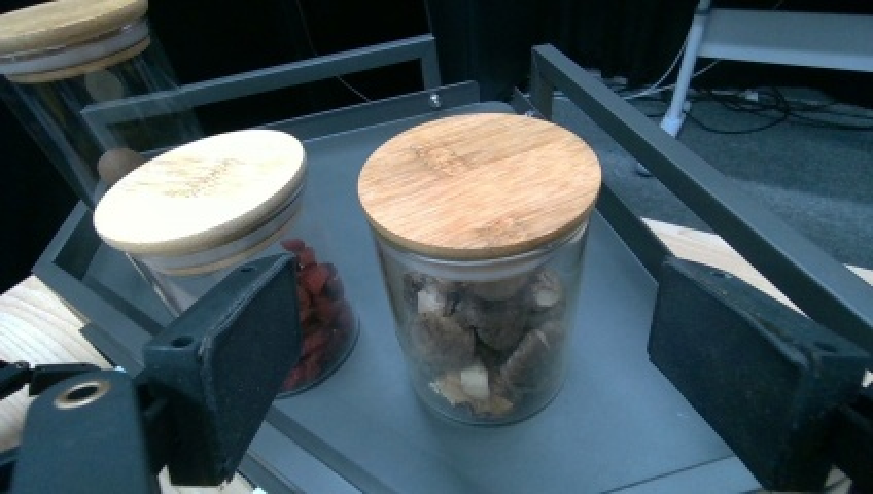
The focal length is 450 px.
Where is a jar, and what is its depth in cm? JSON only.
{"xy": [480, 184], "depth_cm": 12.1}
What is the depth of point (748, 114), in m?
1.62
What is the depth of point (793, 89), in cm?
165.1
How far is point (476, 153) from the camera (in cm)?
13.3
